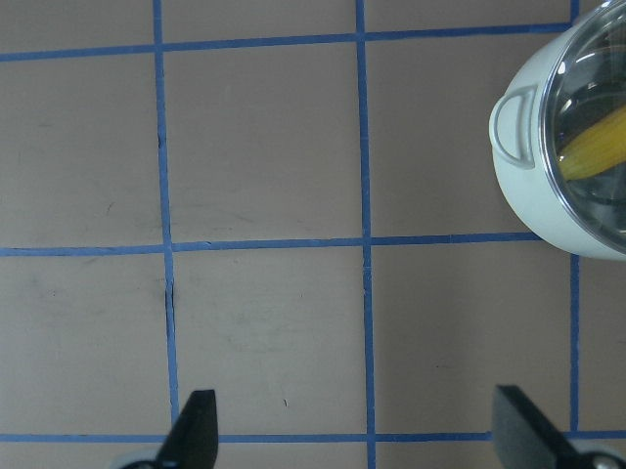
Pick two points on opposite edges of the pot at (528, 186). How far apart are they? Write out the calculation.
Real span ≈ 20.4 cm
Edges: (557, 37), (557, 247)
Apparent span = 247 - 37 = 210 px
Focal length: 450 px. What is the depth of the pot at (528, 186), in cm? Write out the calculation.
Depth = focal length * real span / apparent span = 450 * 20.4 / 210 = 43.7 cm
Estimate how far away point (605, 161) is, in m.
0.437
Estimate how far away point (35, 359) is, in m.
0.559
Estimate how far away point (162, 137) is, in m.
0.538
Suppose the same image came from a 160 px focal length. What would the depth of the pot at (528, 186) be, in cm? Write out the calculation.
Depth = focal length * real span / apparent span = 160 * 20.4 / 210 = 15.5 cm
